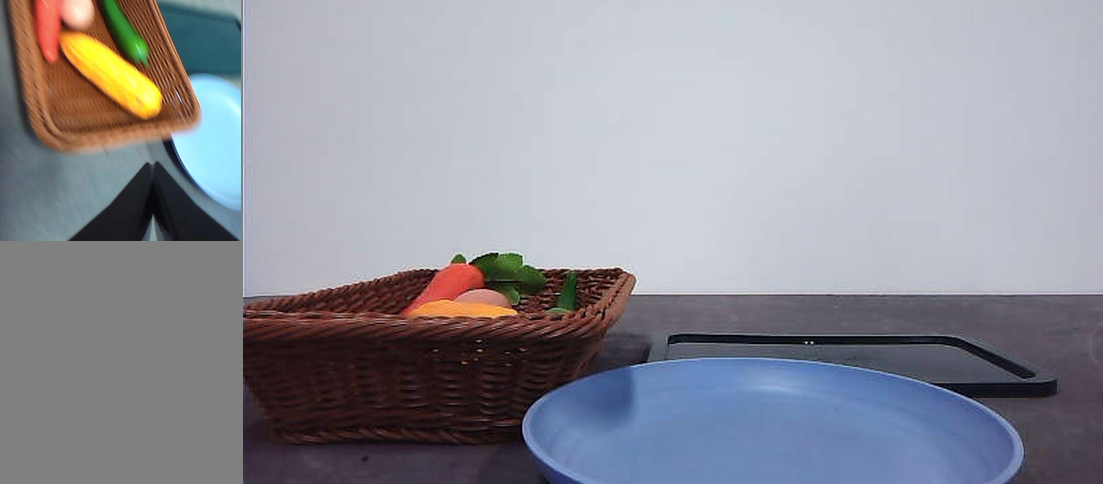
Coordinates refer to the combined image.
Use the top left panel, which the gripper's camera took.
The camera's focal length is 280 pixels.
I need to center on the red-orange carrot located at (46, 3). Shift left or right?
left
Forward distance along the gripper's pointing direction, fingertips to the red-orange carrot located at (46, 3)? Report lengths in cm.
24.8 centimetres
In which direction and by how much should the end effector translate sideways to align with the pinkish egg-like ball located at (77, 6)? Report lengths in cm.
left: 9.5 centimetres
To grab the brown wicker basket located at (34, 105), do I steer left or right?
left
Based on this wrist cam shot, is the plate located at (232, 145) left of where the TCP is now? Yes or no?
no
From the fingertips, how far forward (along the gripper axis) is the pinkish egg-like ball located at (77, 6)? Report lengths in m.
0.268 metres
